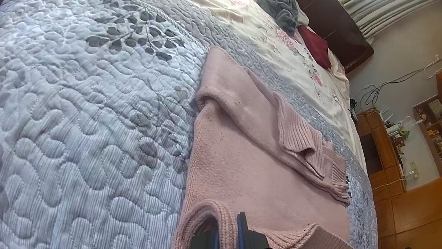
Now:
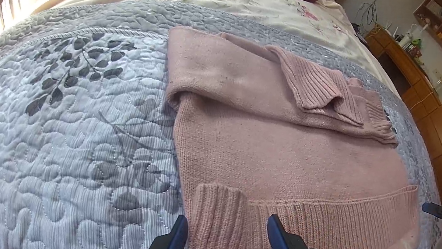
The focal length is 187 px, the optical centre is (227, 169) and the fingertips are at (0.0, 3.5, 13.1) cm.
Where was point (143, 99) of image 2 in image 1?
[180, 88]
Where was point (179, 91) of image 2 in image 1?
[209, 95]
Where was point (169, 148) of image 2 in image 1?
[187, 130]
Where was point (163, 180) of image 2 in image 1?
[178, 148]
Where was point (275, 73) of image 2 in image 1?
[272, 114]
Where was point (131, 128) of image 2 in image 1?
[168, 103]
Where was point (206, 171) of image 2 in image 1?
[209, 155]
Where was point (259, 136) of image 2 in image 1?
[246, 151]
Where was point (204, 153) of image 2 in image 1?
[211, 143]
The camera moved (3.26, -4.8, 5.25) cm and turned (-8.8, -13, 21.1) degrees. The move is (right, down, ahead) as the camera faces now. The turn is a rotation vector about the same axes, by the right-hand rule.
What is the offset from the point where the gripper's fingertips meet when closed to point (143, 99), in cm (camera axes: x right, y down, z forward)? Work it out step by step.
In image 1: (180, 88)
Lens distortion: noticeable, but triangulation still works here
With the camera's turn undone = (180, 88) rotated by (8.8, 13, -21.1) degrees = (189, 73)
Shift in x = 189 − 143 = 46 px
Pixels from centre = 189 − 227 = -38 px
Depth = (focal length × move right − pixels from centre × move ahead) / shift = (187 × 3.26 − (-38) × 5.25) / 46 = (609.62 − (-199.5)) / 46 = 809.12 / 46 = 17.6 cm
Right of the camera ≈ -9.0 cm
Down from the camera ≈ -7.5 cm
Offset = (right, down, depth) − fingertips = (-9.0, -7.5, 17.6) − (0.0, 3.5, 13.1) = (-9.0, -11.0, 4.5) cm
Would closing now pinch that exact spot? no
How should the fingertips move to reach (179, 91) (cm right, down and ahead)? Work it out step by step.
In image 1: (209, 95)
Lens distortion: small
With the camera's turn undone = (209, 95) rotated by (8.8, 13, -21.1) degrees = (218, 66)
Shift in x = 218 − 179 = 39 px
Pixels from centre = 218 − 227 = -9 px
Depth = (focal length × move right − pixels from centre × move ahead) / shift = (187 × 3.26 − (-9) × 5.25) / 39 = (609.62 − (-47.25)) / 39 = 656.87 / 39 = 16.8 cm
Right of the camera ≈ -4.8 cm
Down from the camera ≈ -7.7 cm
Offset = (right, down, depth) − fingertips = (-4.8, -7.7, 16.8) − (0.0, 3.5, 13.1) = (-4.8, -11.2, 3.7) cm
Would closing now pinch that exact spot? no
